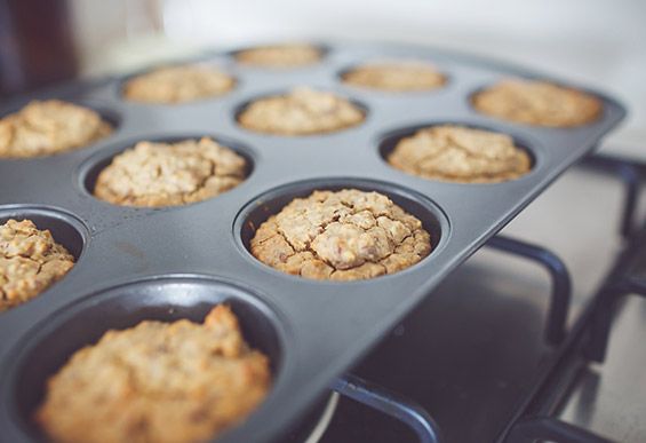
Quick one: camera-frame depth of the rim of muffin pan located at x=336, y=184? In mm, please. 330 millimeters from the camera.
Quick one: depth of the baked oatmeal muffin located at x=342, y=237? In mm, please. 297 millimeters from the camera.
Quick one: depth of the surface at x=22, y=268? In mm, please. 285 millimeters from the camera.
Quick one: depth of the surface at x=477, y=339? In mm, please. 362 millimeters from the camera.
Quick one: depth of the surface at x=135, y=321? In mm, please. 274 millimeters from the camera.
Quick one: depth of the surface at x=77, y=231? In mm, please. 303 millimeters from the camera.
